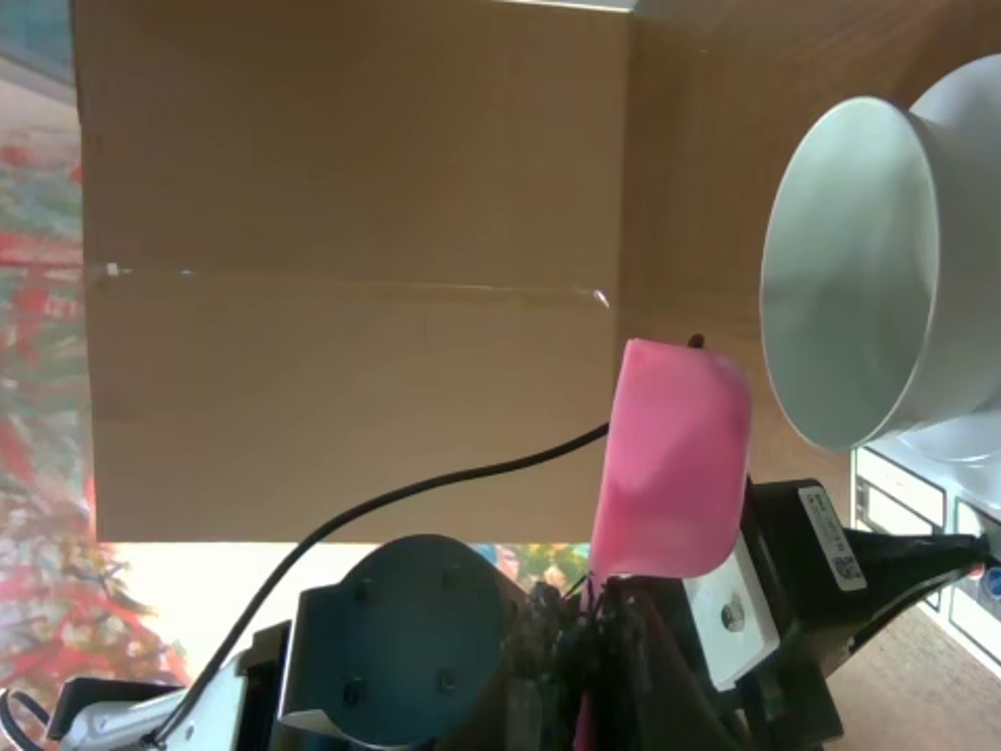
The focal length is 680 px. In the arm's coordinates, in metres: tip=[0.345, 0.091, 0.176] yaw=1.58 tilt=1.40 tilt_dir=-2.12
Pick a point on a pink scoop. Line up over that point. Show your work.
Pink scoop: pixel (680, 424)
Going straight down, the gripper lands: right of the picture
Error right in the picture ≈ -0.005 m
Error up in the picture ≈ 0.028 m
Picture right, in the arm's axes = (cos(yaw), sin(yaw)) = (cos(1.58), sin(1.58)) = (-0.009, 1.000)
Picture up, in the arm's axes = (-sin(yaw), cos(yaw)) = (-1.000, -0.009)
Move = error right · picture right + error up · picture up = -0.005 · (-0.009, 1.000) + 0.028 · (-1.000, -0.009) = (-0.028, -0.005) m
Target = tip + move = (0.345, 0.091) + (-0.028, -0.005) = (0.317, 0.086) m
Distance to move = √((-0.028)² + (-0.005)²) = 0.028 m
Lined up before moving (within 0.02 m)? 0.028 ≥ 0.02, so no
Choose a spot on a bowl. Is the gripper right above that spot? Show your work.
Bowl: pixel (904, 259)
Going straight down, the gripper lands: right of the picture
Error right in the picture ≈ -0.134 m
Error up in the picture ≈ 0.102 m
Picture right, in the arm's axes = (cos(yaw), sin(yaw)) = (cos(1.58), sin(1.58)) = (-0.009, 1.000)
Picture up, in the arm's axes = (-sin(yaw), cos(yaw)) = (-1.000, -0.009)
Move = error right · picture right + error up · picture up = -0.134 · (-0.009, 1.000) + 0.102 · (-1.000, -0.009) = (-0.101, -0.135) m
Target = tip + move = (0.345, 0.091) + (-0.101, -0.135) = (0.244, -0.044) m
Distance to move = √((-0.101)² + (-0.135)²) = 0.169 m
Lined up (within 0.02 m)? 0.169 ≥ 0.02, so no
